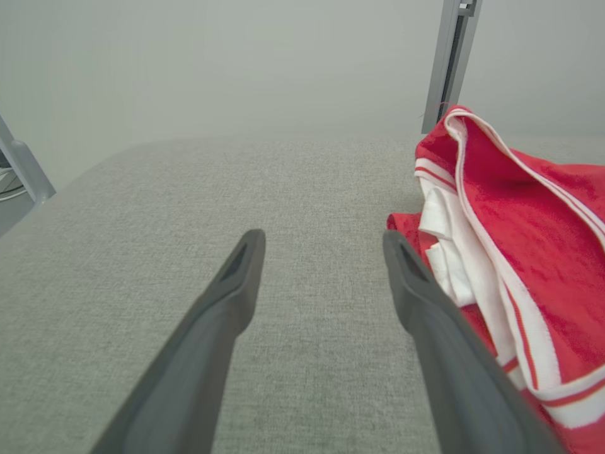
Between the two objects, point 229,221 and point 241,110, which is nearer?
point 229,221

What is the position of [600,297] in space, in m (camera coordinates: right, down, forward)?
(0.146, 0.035, 0.135)

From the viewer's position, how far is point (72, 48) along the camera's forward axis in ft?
2.117

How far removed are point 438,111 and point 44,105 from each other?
896mm

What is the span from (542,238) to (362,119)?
556 mm

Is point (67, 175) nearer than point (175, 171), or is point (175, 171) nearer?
point (175, 171)

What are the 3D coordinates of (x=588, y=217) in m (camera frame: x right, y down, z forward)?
(0.155, -0.005, 0.149)

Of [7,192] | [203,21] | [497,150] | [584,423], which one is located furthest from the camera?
[7,192]

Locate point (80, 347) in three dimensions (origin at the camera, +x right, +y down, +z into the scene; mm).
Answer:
(-125, 68, 185)

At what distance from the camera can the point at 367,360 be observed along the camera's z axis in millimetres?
157

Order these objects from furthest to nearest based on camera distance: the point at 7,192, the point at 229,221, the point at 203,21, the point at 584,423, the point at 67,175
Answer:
the point at 7,192
the point at 67,175
the point at 203,21
the point at 229,221
the point at 584,423

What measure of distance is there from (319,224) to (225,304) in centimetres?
16.9

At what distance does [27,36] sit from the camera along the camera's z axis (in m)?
0.642

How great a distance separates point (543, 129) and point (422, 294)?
77.1 cm

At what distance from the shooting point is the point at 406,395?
0.469ft

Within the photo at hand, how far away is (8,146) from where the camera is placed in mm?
831

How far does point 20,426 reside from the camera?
156 mm

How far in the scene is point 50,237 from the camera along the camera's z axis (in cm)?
27.7

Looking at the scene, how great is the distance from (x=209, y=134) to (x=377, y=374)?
69.1 cm

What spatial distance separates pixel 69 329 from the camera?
19.6 cm

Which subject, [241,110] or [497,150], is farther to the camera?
[241,110]

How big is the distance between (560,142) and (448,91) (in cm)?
32.9

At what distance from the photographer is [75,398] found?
163 millimetres
